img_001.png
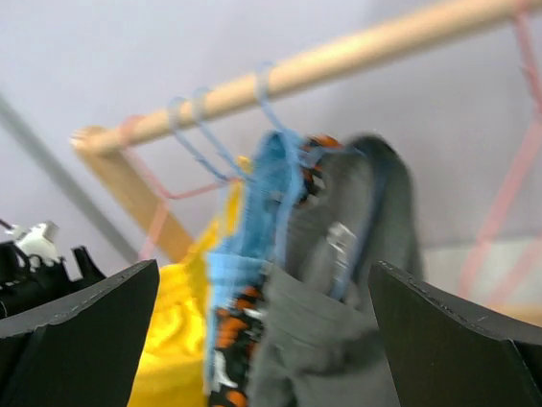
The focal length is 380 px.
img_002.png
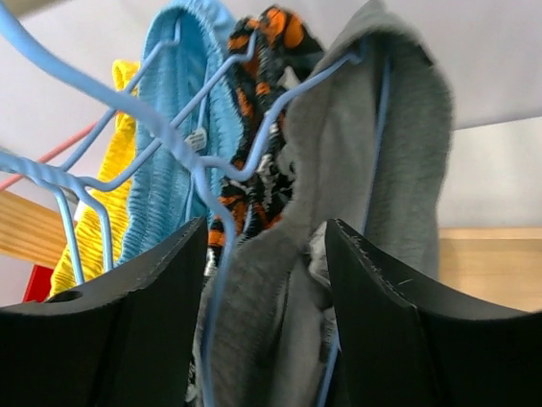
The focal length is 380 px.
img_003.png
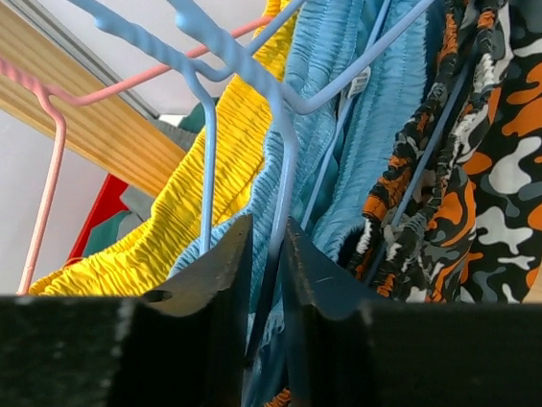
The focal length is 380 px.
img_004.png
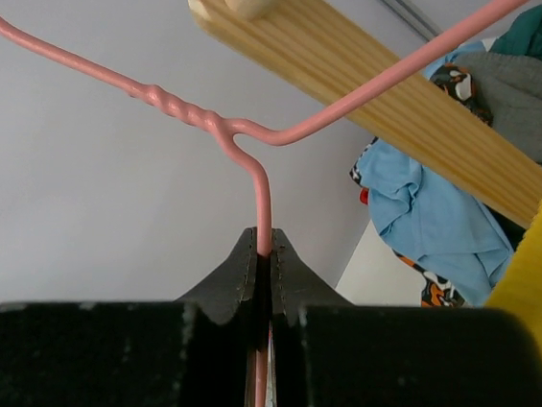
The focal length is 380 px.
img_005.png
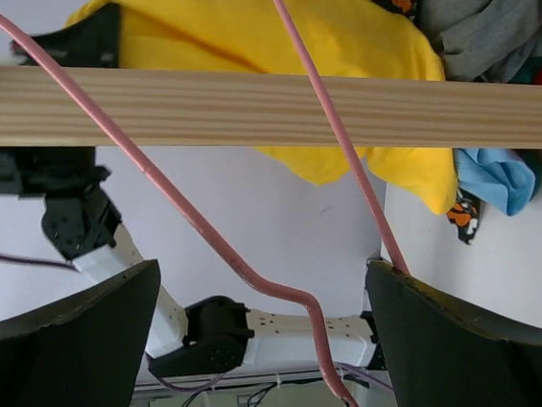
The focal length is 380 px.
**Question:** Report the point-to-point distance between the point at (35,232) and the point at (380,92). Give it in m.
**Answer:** 0.735

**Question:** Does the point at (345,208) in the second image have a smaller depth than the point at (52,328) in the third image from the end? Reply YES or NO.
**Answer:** NO

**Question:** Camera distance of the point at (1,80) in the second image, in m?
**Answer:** 0.525

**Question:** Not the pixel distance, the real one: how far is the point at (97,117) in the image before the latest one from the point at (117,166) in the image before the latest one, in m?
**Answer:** 0.089

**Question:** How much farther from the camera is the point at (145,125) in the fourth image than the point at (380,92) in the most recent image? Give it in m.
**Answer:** 0.464

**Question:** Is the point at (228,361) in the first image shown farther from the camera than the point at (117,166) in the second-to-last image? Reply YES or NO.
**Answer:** NO

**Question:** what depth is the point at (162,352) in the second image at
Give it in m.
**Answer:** 0.083

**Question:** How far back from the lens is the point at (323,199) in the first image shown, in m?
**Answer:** 0.413

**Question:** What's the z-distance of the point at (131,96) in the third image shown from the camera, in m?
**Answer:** 0.732

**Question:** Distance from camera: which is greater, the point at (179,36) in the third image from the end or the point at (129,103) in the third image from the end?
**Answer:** point at (129,103) in the third image from the end

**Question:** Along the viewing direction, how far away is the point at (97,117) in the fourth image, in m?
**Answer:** 0.631

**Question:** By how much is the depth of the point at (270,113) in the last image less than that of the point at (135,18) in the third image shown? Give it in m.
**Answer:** 0.354

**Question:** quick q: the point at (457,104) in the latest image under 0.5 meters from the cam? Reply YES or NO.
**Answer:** YES

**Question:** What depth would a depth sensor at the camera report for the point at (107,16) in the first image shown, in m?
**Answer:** 0.672

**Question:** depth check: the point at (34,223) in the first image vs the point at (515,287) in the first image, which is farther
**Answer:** point at (34,223) in the first image

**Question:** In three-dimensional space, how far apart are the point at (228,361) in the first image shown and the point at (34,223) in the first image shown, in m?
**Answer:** 0.773

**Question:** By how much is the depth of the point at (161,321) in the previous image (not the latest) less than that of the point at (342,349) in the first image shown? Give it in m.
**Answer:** 0.288

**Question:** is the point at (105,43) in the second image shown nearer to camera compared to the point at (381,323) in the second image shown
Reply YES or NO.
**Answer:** NO

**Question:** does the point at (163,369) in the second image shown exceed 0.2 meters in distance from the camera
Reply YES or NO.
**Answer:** NO

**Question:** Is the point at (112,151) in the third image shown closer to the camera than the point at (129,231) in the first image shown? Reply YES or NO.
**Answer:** YES

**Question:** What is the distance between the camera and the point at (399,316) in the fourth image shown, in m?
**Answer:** 0.034

